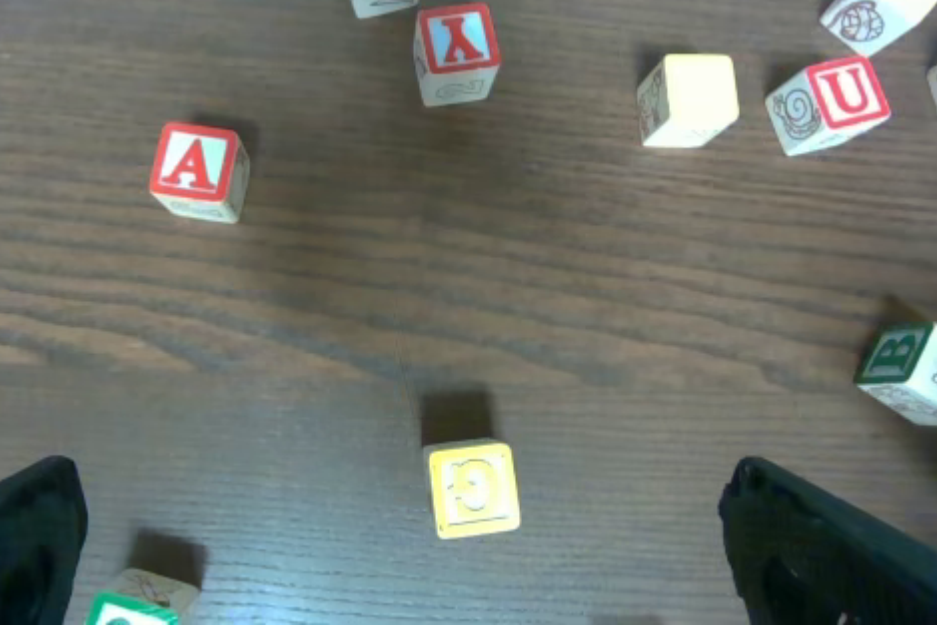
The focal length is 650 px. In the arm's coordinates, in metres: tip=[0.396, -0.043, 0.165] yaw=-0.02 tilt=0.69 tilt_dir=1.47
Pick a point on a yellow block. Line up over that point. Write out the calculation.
Yellow block: pixel (472, 492)
Where the gripper would land: (365, 447)
Gap right in the image ≈ 0.037 m
Gap up in the image ≈ -0.014 m
Image right, in the arm's axes = (cos(yaw), sin(yaw)) = (cos(-0.02), sin(-0.02)) = (1.000, -0.020)
Image up, in the arm's axes = (-sin(yaw), cos(yaw)) = (0.020, 1.000)
Move = gap right × image right + gap up × image up = 0.037 × (1.000, -0.020) + (-0.014) × (0.020, 1.000) = (0.037, -0.015) m
Target = tip + move = (0.396, -0.043) + (0.037, -0.015) = (0.433, -0.058) m
Distance to move = √(0.037² + (-0.015)²) = 0.040 m
Lined up before moving (within 0.02 m)? 0.040 ≥ 0.02, so no
